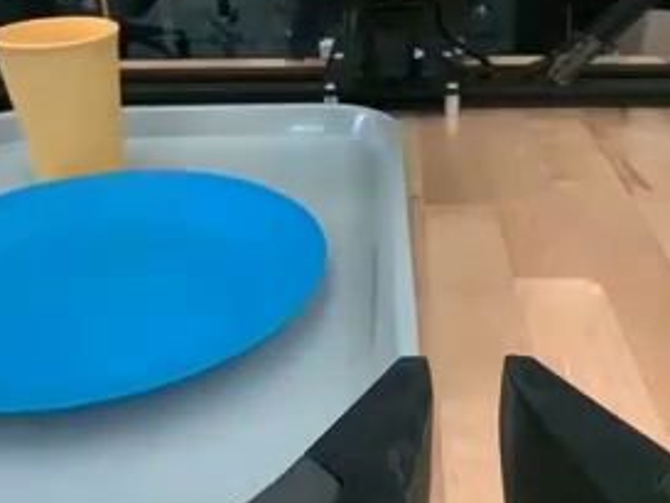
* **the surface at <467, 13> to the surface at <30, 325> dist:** 503 millimetres
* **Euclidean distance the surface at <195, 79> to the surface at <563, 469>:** 760 millimetres
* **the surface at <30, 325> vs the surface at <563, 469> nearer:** the surface at <563, 469>
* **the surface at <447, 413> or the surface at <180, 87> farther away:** the surface at <180, 87>
